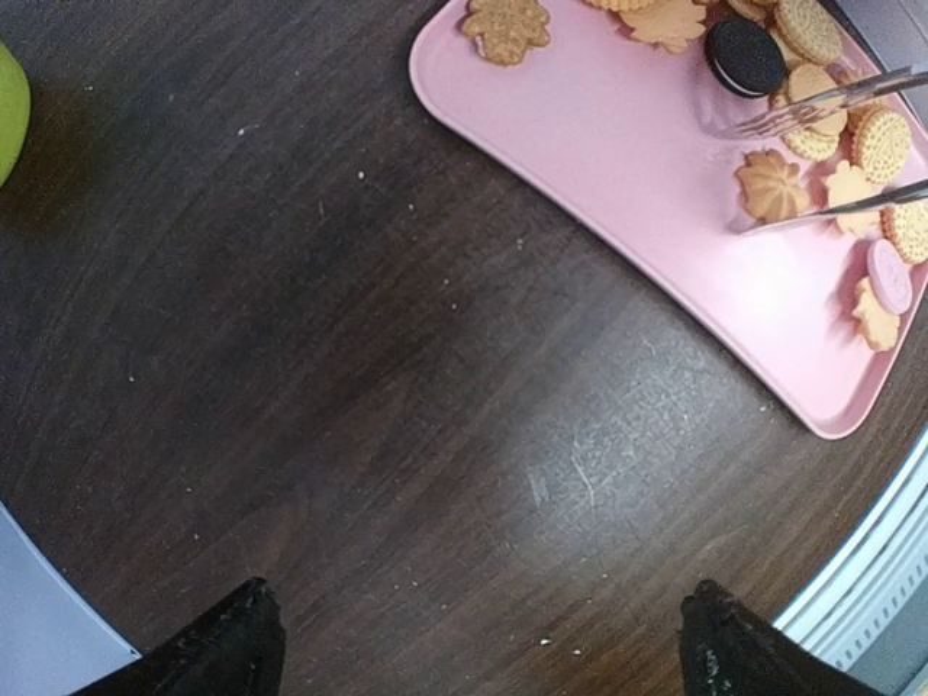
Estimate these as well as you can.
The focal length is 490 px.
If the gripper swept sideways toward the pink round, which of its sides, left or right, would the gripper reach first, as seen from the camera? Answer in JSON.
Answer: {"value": "left"}
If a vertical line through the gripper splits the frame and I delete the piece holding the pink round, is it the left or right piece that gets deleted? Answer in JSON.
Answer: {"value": "right"}
